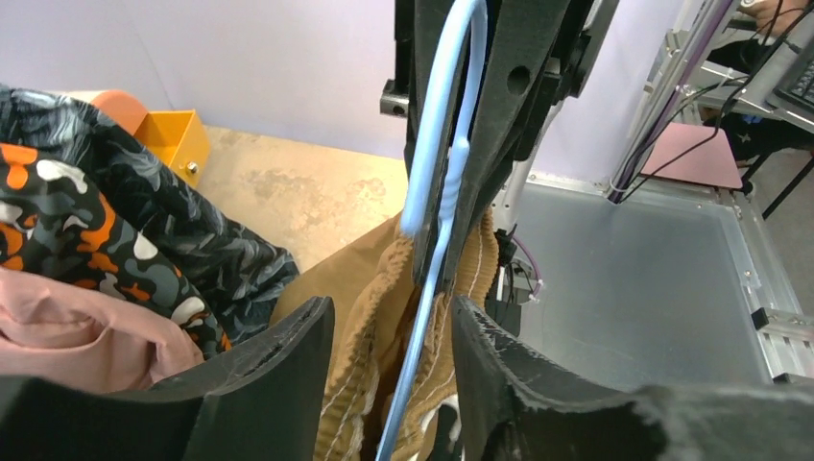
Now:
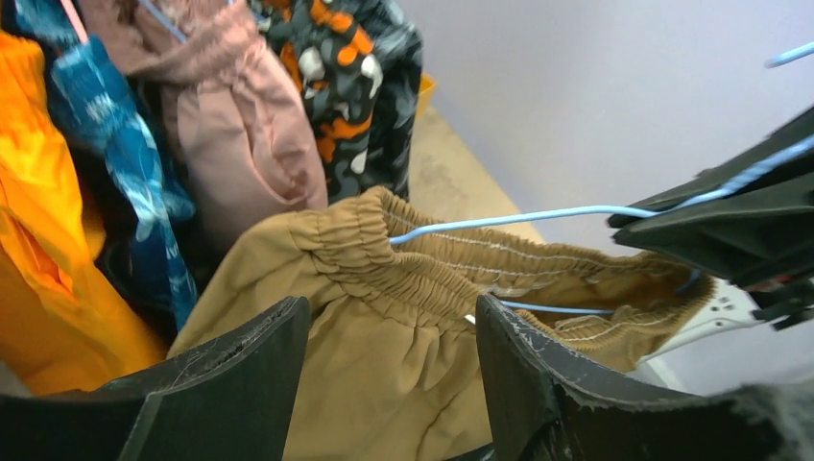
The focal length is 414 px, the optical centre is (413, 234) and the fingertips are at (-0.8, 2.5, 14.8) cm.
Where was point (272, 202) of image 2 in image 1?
[76, 355]
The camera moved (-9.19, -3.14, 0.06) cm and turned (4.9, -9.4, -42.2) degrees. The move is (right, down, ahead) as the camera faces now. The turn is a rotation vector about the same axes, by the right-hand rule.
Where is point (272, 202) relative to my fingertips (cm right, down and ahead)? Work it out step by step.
Same point in image 1: (76, 355)
Lens distortion: small
Corrected for the turn = (76, 355) rotated by (-4.9, 9.4, 42.2) degrees = (165, 165)
Parallax in x = 165 − 272 = -107 px
Pixels from centre = 165 − 413 = -248 px
Depth = (focal length × move right − pixels from centre × move ahead) / parallax = (414 × (-9.19) − (-248) × 0.06) / (-107) = (-3804.66 − (-14.88)) / (-107) = -3789.78 / (-107) = 35.4 cm
Right of the camera = (x − centre x) × depth / focal length = (272 − 413) × 35.4 / 414 = -12.1 cm
Down from the camera = (y − centre y) × depth / focal length = (202 − 234) × 35.4 / 414 = -2.7 cm
From the fingertips = (right, down, depth) − fingertips = (-12.1, -2.7, 35.4) − (-0.8, 2.5, 14.8) = (-11.3, -5.2, 20.6) cm
If I closed now, would that point be between the fingertips? no
